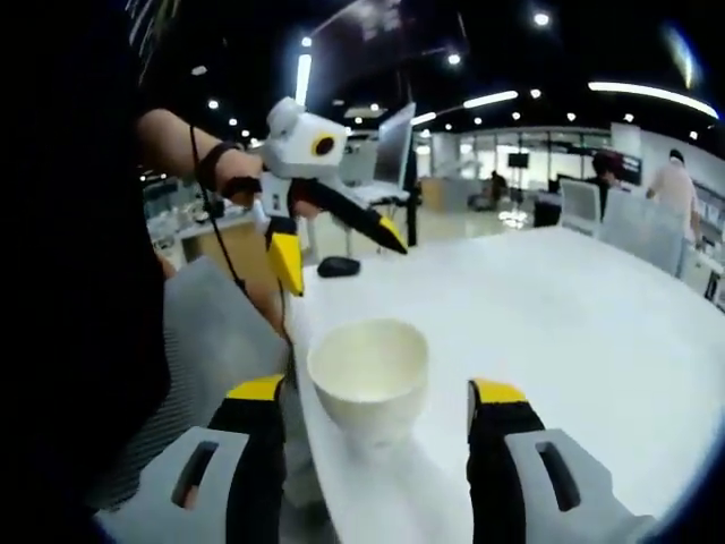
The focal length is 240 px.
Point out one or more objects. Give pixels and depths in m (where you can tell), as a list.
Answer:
- dark computer mouse (338, 266): 0.517 m
- grey chair (209, 340): 0.176 m
- cup (368, 376)

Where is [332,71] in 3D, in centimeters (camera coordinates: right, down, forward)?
(-68.2, -335.7, 286.5)

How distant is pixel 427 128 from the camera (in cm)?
537.2

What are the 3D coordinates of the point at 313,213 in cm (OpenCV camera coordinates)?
(-6.9, -7.1, 26.1)

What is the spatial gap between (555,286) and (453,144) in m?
6.299

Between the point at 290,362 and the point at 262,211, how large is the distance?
0.198 metres

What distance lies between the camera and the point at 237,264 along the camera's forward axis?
1743mm

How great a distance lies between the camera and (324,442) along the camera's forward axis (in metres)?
0.181

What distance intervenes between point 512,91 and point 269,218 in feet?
15.557

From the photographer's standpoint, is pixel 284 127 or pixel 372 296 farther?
pixel 372 296

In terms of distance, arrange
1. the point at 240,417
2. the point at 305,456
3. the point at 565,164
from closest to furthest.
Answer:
the point at 240,417, the point at 305,456, the point at 565,164

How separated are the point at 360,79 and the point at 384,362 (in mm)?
4753

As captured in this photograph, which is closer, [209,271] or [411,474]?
[411,474]

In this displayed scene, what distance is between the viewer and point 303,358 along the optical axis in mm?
292

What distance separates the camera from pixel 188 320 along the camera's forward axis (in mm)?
162

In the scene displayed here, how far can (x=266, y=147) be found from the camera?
8.22 inches

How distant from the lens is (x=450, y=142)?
5.397 m

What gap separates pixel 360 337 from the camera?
159mm
